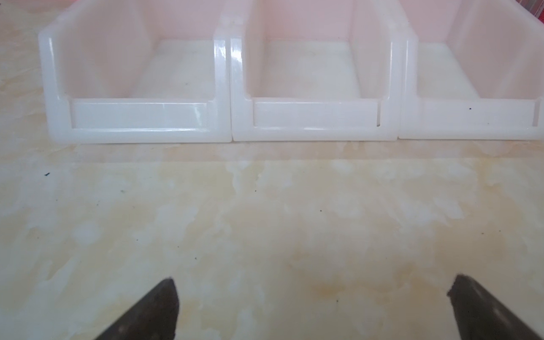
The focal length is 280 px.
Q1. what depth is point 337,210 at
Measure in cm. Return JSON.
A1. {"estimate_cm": 19.8}

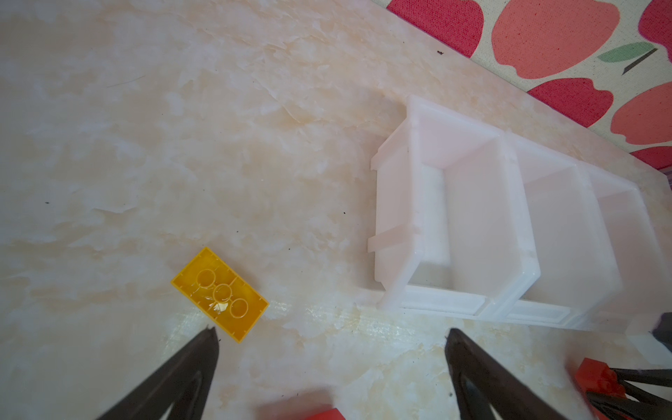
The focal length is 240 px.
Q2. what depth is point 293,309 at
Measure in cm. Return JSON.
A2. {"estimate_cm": 20.8}

